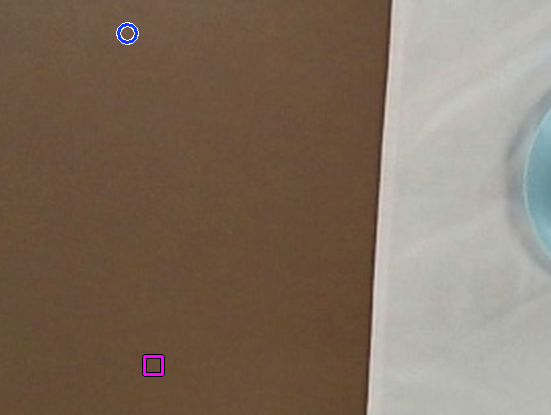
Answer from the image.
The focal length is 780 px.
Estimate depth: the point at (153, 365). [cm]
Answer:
About 67.2 centimeters.
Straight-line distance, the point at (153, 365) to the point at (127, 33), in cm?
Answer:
About 27.4 centimeters.
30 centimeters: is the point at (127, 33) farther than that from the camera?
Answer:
Yes.
